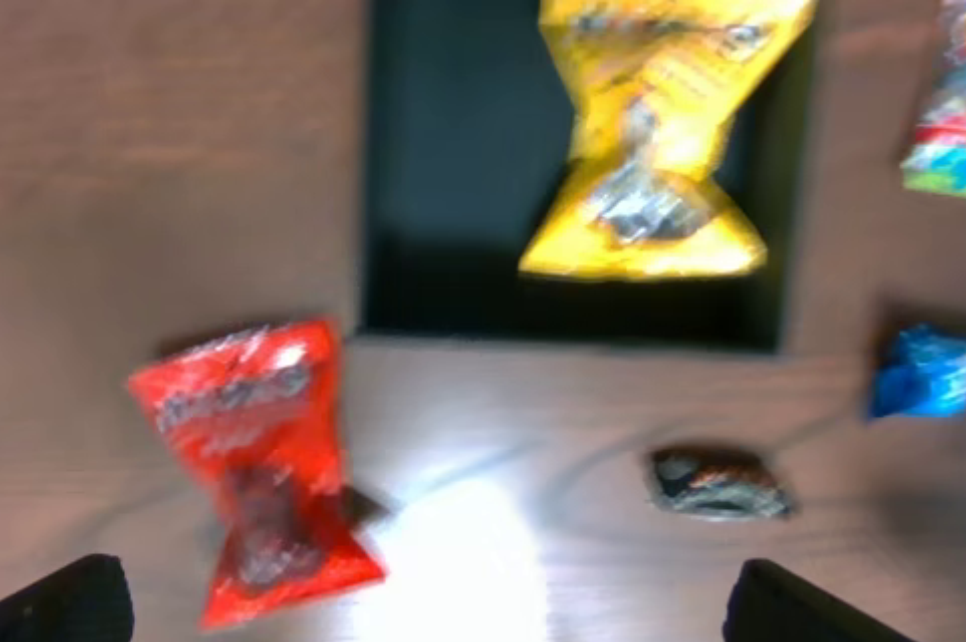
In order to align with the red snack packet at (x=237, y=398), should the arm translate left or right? Left.
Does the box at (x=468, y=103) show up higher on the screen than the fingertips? Yes.
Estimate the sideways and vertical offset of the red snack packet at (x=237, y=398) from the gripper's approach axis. 102 mm left and 105 mm down.
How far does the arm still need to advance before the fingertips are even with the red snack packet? 244 mm.
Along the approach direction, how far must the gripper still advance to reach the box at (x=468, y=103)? 306 mm.
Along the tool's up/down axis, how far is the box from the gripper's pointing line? 43 mm up.
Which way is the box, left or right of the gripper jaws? Right.
